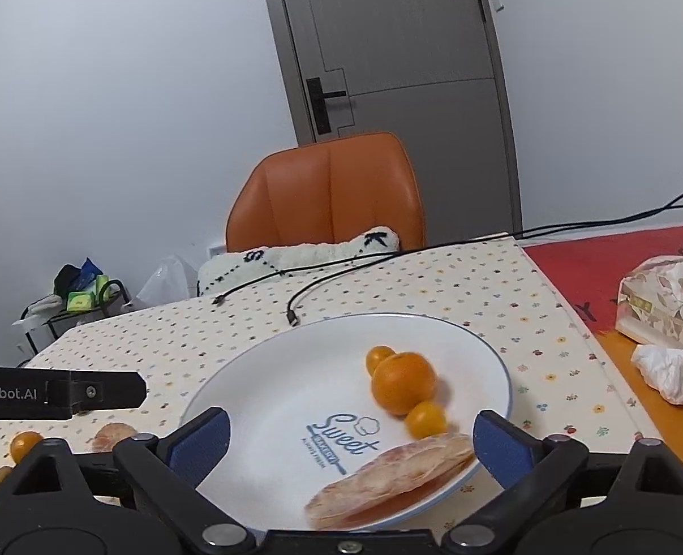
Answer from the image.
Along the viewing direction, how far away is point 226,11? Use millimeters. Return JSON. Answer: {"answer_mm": 1455}
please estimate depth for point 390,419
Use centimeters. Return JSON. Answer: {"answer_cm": 26.0}
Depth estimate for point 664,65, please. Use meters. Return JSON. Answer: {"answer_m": 0.588}
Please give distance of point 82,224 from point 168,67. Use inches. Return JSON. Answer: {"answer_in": 33.6}
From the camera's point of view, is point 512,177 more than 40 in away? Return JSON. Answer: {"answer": true}
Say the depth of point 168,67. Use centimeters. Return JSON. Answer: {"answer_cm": 153.9}
